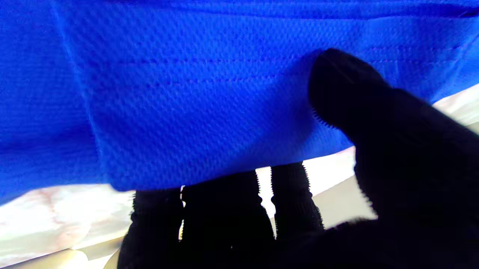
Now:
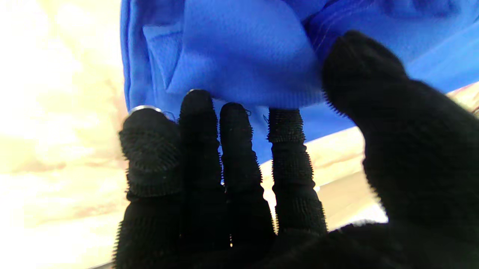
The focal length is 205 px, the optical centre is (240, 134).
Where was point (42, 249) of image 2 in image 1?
out of view
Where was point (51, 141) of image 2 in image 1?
out of view
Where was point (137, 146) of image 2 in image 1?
moved
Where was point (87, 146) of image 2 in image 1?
out of view
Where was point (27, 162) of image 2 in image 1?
out of view
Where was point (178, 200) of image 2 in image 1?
on the gripper
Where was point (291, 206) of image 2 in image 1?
on the gripper
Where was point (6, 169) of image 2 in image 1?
out of view
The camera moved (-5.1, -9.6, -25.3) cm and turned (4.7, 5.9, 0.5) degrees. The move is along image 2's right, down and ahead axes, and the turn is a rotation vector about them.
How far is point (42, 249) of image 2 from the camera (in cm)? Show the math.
Same point in image 1: out of view, so can't triangulate
Estimated depth ≈ 29.4 cm
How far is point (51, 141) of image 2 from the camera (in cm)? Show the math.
Same point in image 1: out of view, so can't triangulate
Estimated depth ≈ 14.8 cm
